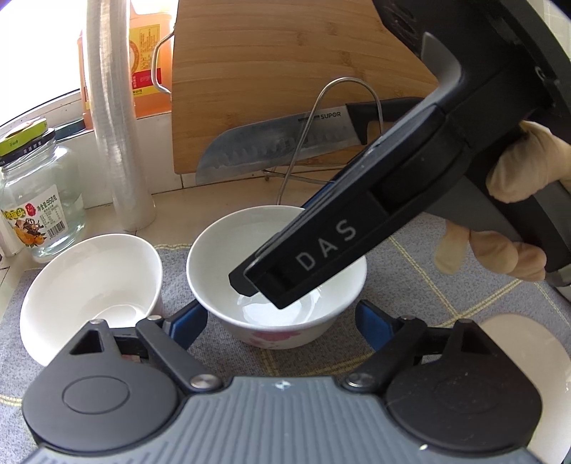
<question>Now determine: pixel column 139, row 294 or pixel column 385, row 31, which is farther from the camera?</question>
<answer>pixel column 385, row 31</answer>
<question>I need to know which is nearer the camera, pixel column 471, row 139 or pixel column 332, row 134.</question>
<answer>pixel column 471, row 139</answer>
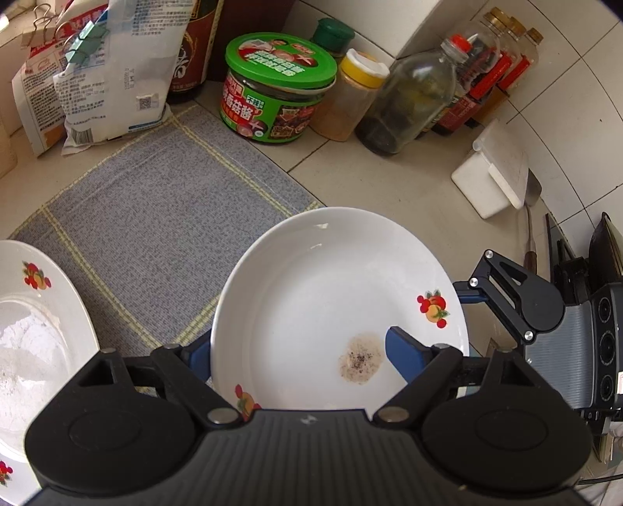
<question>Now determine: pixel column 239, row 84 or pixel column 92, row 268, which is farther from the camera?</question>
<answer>pixel column 239, row 84</answer>
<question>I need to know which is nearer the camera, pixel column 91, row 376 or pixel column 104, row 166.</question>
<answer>pixel column 91, row 376</answer>
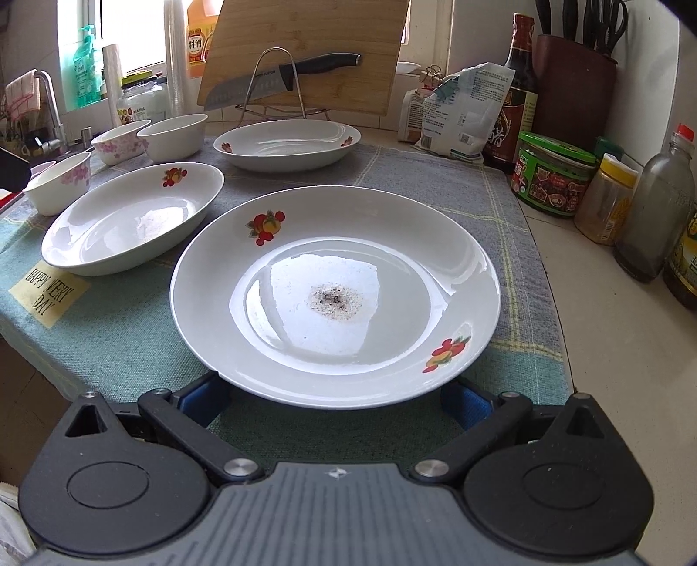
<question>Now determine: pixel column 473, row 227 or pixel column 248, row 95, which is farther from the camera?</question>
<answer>pixel column 248, row 95</answer>
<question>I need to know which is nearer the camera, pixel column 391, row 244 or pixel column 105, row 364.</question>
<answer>pixel column 105, row 364</answer>
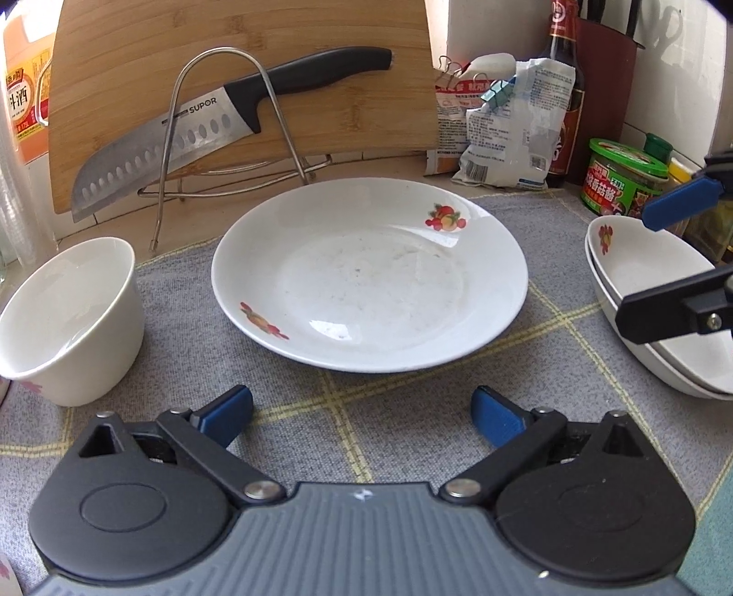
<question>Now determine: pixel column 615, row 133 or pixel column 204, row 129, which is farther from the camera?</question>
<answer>pixel column 615, row 133</answer>
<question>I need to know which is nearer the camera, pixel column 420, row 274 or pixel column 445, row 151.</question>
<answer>pixel column 420, row 274</answer>
